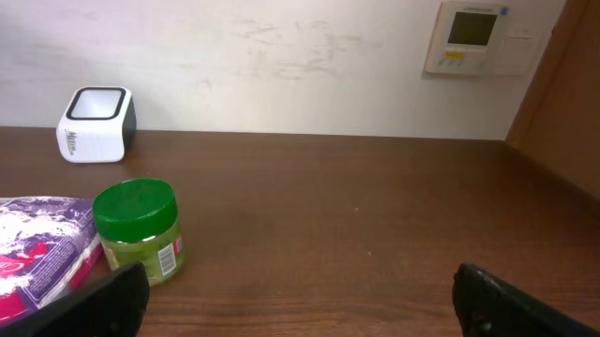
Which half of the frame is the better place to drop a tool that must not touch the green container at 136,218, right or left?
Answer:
Right
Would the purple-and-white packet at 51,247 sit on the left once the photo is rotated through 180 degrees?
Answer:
No
